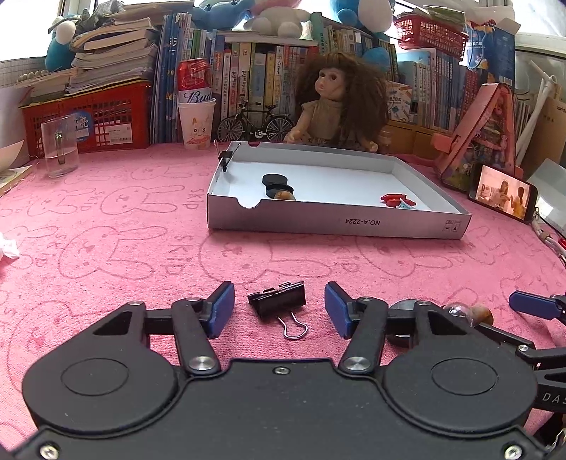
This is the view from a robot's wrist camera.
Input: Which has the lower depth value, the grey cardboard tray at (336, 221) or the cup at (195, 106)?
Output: the grey cardboard tray
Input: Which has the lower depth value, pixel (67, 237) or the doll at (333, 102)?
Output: pixel (67, 237)
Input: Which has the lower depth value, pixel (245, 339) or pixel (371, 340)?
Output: pixel (371, 340)
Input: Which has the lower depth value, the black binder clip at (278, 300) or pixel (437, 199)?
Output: the black binder clip at (278, 300)
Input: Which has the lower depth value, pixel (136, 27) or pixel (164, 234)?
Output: pixel (164, 234)
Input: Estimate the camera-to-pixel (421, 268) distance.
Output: 22.3cm
